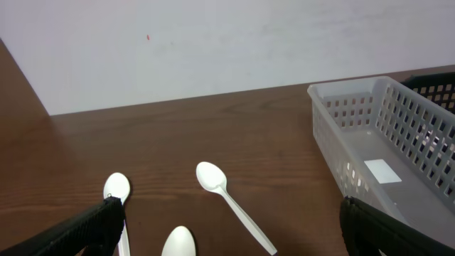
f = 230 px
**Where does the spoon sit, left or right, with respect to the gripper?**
Left.

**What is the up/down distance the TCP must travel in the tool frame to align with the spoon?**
Down 15.6 centimeters.

